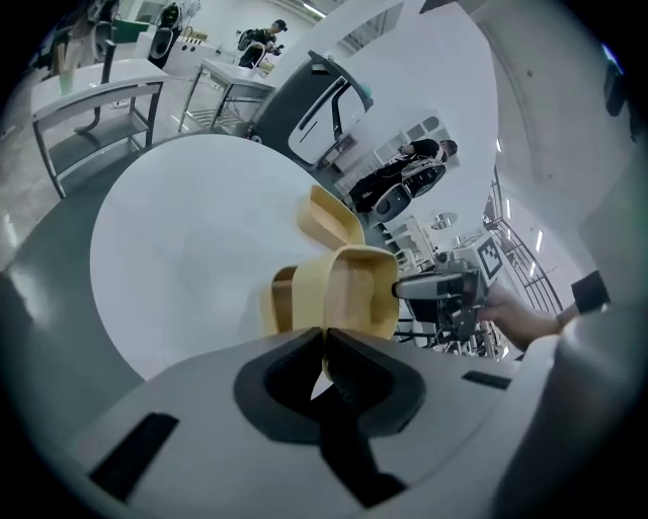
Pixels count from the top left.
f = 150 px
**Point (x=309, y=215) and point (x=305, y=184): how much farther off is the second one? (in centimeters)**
10.6 centimeters

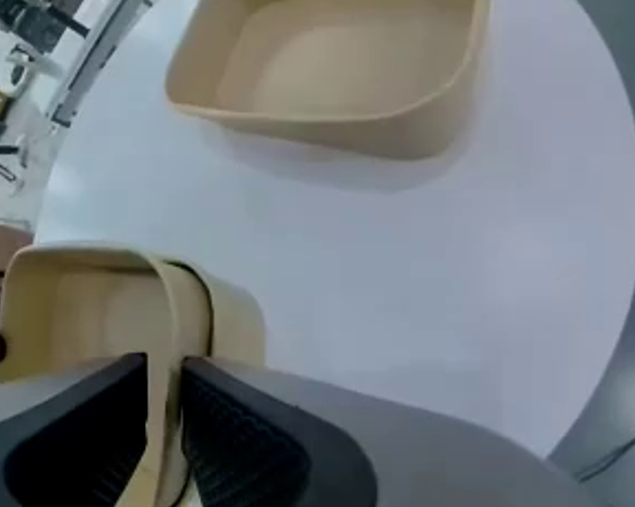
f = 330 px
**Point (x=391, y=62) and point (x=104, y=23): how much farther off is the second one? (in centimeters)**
62.9 centimeters

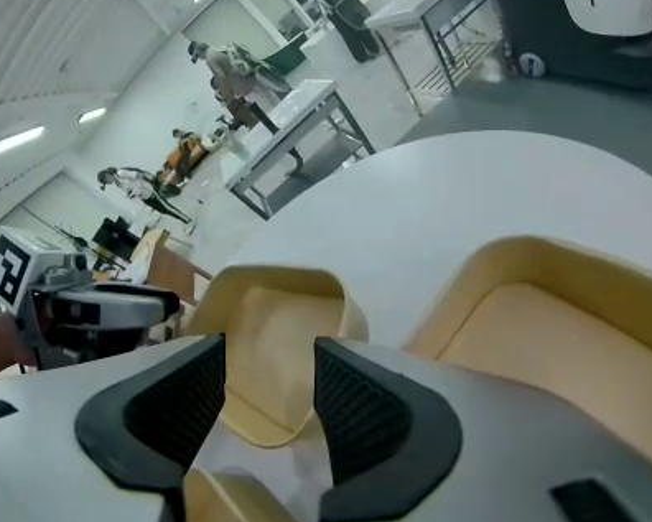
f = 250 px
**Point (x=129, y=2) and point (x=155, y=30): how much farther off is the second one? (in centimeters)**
117.9 centimeters

